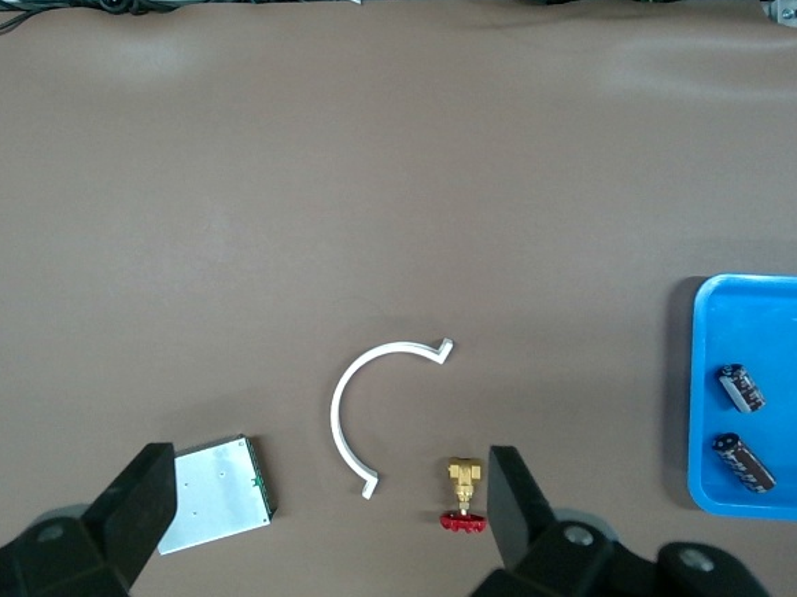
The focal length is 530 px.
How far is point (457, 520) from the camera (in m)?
0.577
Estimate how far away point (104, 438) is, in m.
0.623
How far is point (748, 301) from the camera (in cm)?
59.9
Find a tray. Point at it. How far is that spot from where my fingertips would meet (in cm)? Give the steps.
Where the fingertips would meet: pixel (331, 474), depth ≈ 16.4 cm
Tray: pixel (731, 316), depth ≈ 60.0 cm
Ahead = object depth − fingertip depth = 60.0 − 16.4 = 43.6 cm
Right of the fingertips ≈ 42.8 cm
Down from the fingertips ≈ -1.3 cm
Distance = √(ahead² + right² + down²) = √(43.6² + 42.8² + (-1.3)²) = 61.1 cm
